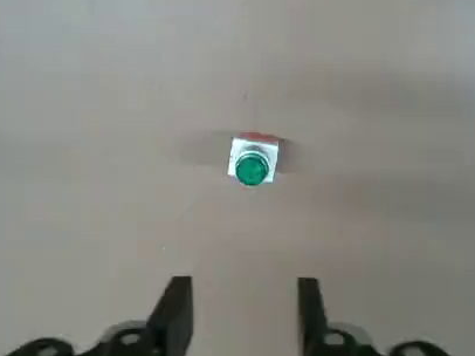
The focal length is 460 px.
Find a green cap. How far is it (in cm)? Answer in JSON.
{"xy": [253, 166], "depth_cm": 33.3}
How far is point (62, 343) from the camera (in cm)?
11.6
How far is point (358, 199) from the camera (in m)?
0.416
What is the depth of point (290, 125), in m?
0.401
